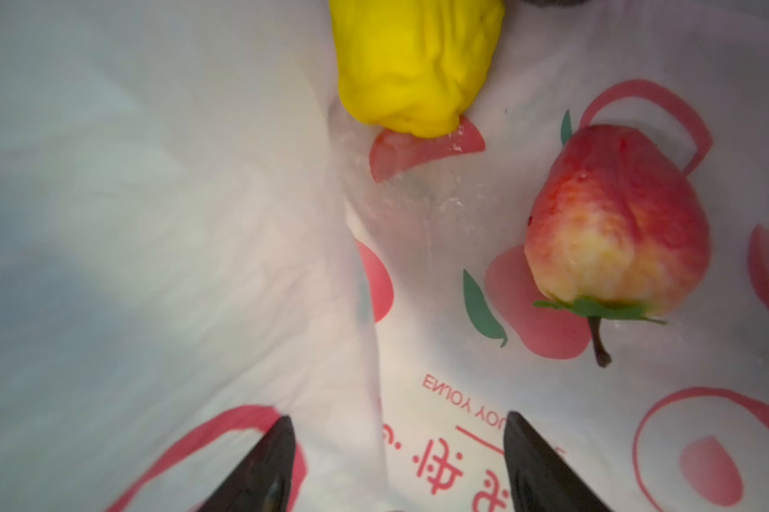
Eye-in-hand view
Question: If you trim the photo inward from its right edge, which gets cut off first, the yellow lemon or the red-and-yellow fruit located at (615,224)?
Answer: the red-and-yellow fruit

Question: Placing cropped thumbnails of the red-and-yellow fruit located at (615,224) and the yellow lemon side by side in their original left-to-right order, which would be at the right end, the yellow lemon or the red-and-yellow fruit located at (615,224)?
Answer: the red-and-yellow fruit

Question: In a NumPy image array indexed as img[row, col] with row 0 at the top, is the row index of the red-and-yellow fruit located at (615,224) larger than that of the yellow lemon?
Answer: yes

